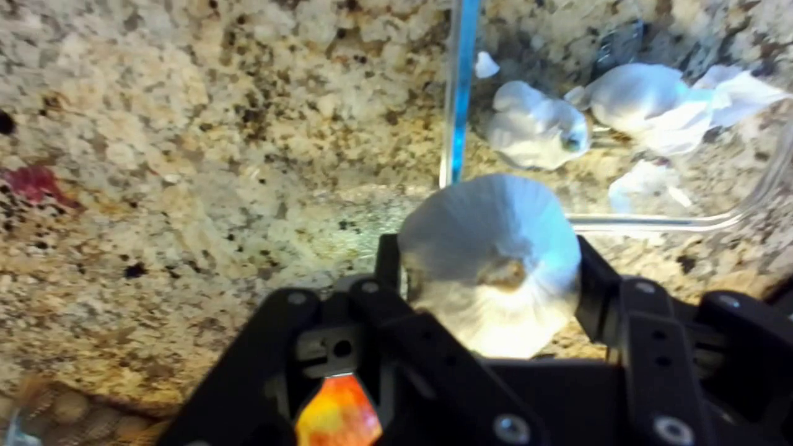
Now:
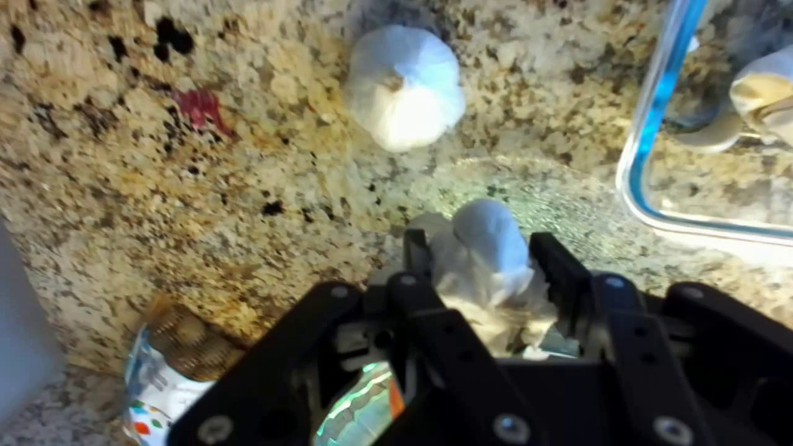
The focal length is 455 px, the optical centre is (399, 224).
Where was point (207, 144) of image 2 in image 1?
[50, 217]
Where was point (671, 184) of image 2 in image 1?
hidden
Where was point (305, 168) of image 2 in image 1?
[159, 228]
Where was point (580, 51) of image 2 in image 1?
[388, 97]
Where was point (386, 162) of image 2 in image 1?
[239, 212]
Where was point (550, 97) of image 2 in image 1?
[373, 138]
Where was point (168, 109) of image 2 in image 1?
[1, 189]
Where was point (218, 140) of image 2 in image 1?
[62, 212]
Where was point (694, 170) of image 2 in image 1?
hidden
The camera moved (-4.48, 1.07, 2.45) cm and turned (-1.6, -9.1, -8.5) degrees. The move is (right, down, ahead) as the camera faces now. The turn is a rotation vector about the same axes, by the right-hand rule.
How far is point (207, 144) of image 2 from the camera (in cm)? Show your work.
Match in image 1: (50, 217)
Lens distortion: small
With the camera's turn undone = (50, 217) rotated by (1.6, 9.1, 8.5) degrees = (157, 164)
Parallax in x = 157 − 207 = -50 px
Pixels from centre = 157 − 399 = -242 px
Depth = (focal length × move right − pixels from centre × move ahead) / parallax = (455 × (-4.48) − (-242) × 2.45) / (-50) = (-2038.4 − (-592.9)) / (-50) = -1445.5 / (-50) = 28.9 cm
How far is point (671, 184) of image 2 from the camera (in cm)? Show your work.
Match in image 1: hidden, so can't triangulate
Estimated depth ≈ 25.6 cm
